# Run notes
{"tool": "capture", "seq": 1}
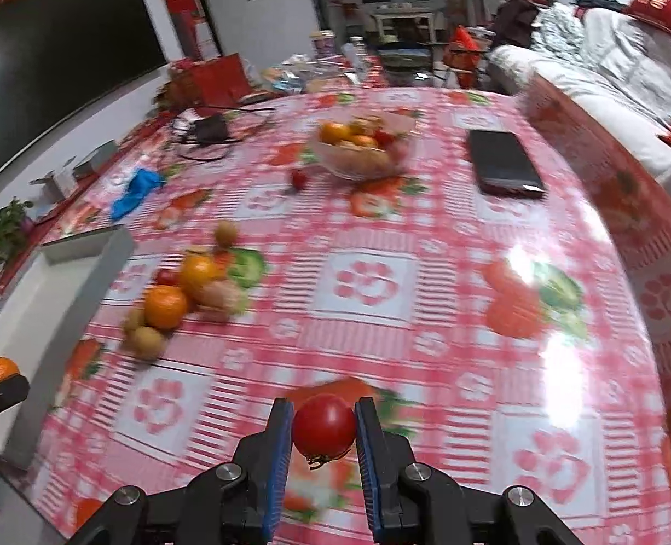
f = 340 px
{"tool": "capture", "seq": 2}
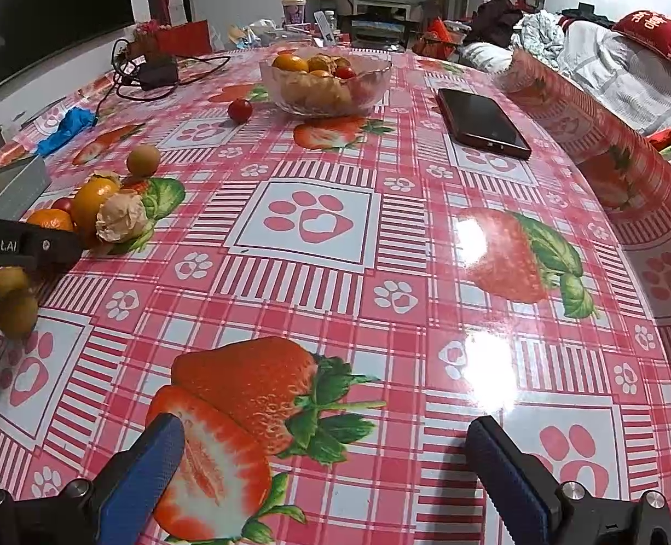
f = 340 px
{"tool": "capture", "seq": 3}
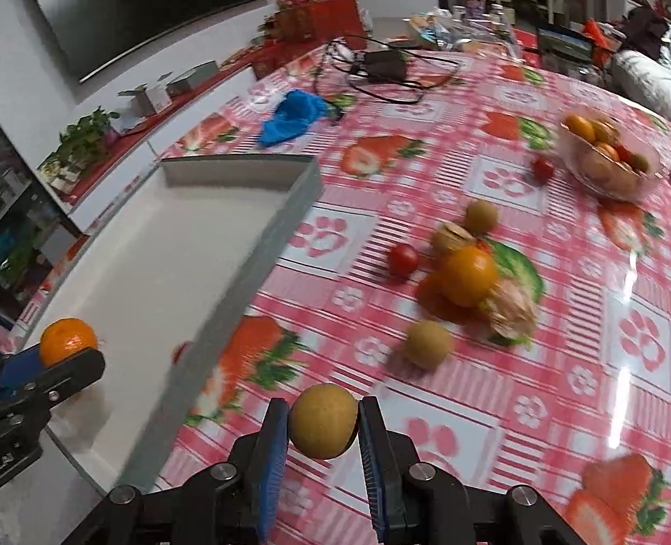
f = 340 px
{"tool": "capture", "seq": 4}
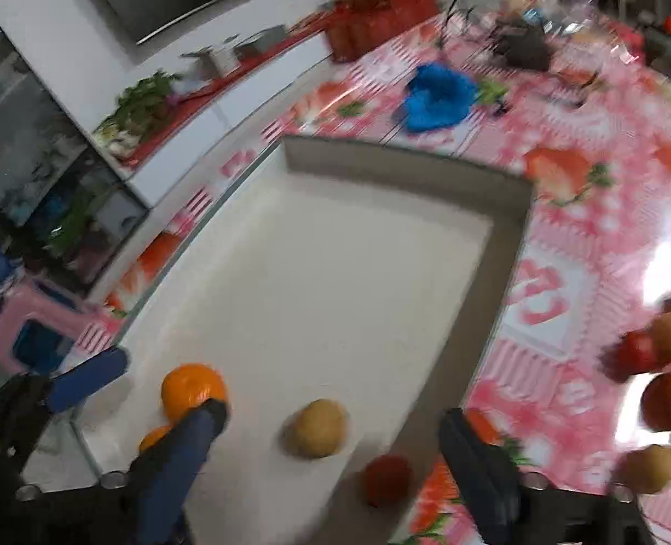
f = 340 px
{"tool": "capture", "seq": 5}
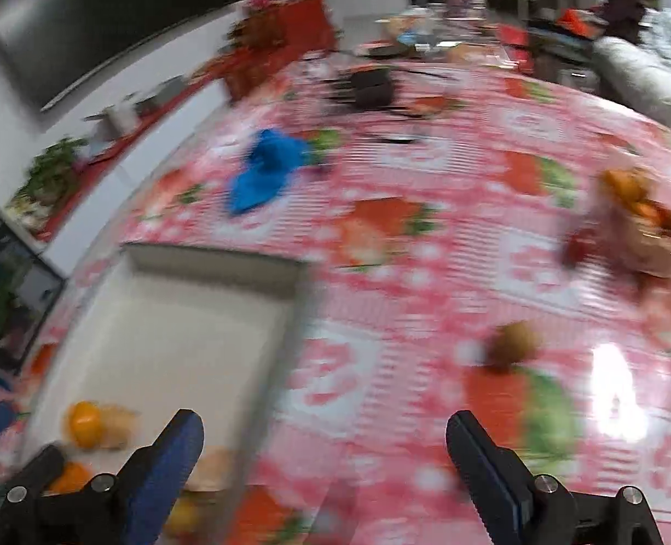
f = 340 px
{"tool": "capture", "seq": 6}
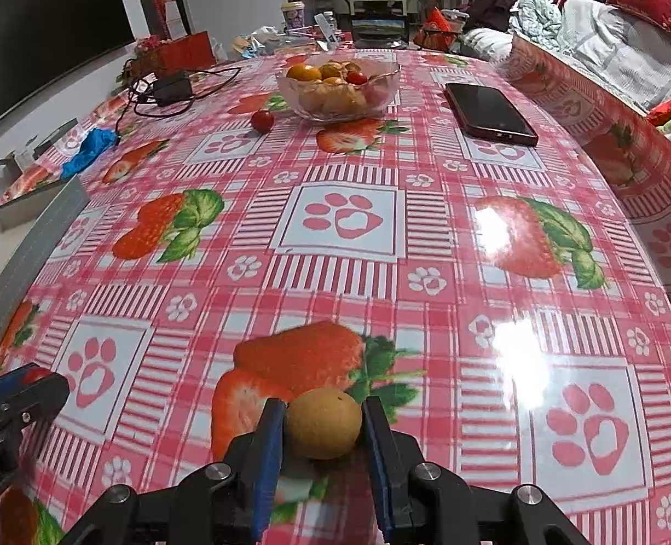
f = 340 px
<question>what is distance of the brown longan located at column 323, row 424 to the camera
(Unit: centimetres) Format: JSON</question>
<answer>{"answer_cm": 9.8}</answer>
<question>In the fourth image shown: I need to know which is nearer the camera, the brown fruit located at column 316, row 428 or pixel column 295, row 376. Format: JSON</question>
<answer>{"answer": "brown fruit located at column 316, row 428"}</answer>
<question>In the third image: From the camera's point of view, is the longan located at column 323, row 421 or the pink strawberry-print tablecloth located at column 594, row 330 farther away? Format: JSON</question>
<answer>{"answer": "pink strawberry-print tablecloth"}</answer>
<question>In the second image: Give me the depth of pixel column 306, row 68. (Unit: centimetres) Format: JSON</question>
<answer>{"answer_cm": 29.5}</answer>
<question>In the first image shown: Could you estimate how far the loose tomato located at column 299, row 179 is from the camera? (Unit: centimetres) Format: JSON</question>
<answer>{"answer_cm": 35.9}</answer>
